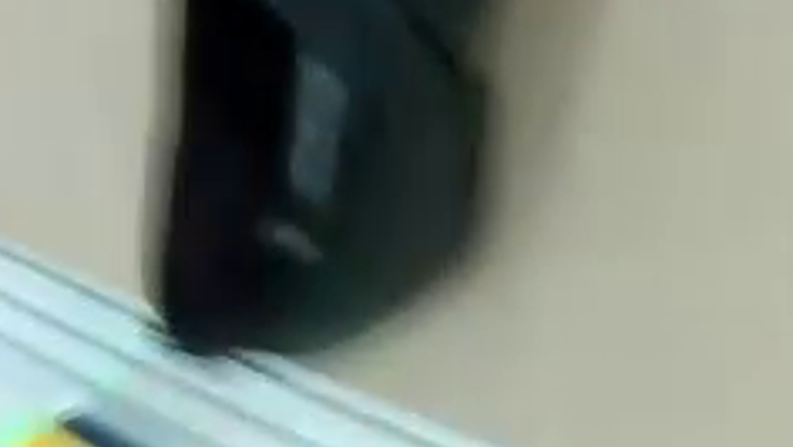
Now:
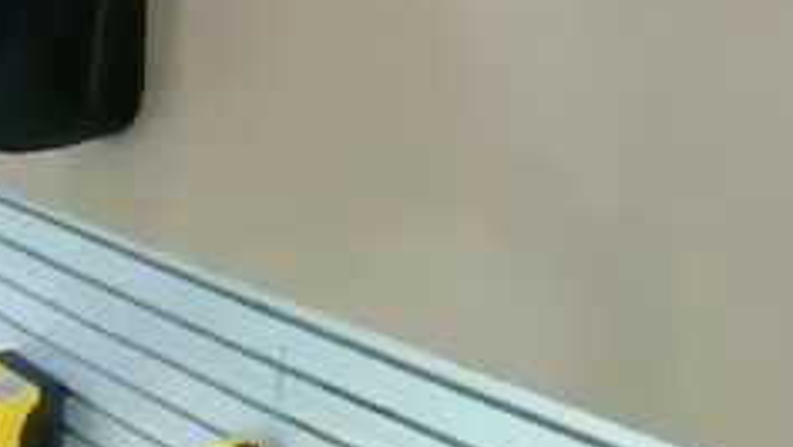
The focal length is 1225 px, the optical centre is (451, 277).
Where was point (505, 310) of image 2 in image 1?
out of view
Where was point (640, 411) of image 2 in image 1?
out of view
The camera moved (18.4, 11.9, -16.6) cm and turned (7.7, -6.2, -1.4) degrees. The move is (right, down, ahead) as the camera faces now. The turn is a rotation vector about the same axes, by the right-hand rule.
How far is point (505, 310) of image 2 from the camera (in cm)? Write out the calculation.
Same point in image 1: out of view, so can't triangulate
Depth ≈ 42.7 cm
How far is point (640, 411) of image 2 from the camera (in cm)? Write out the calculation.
Same point in image 1: out of view, so can't triangulate
Depth ≈ 40.0 cm
